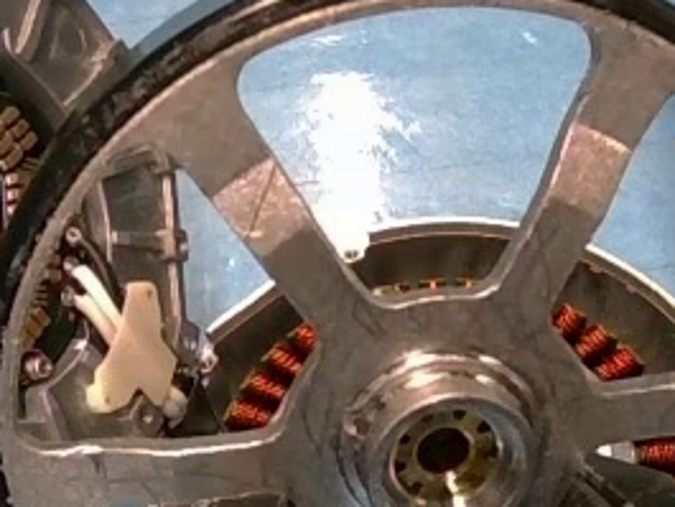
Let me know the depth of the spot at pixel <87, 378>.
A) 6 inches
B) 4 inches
A
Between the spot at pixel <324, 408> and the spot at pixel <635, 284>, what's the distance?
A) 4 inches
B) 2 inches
A
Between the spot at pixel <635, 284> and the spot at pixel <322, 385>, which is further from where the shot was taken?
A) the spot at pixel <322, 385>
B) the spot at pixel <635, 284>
B
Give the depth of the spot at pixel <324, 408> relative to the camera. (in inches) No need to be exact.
4 inches.
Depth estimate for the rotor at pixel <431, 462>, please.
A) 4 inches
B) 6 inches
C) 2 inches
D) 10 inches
A
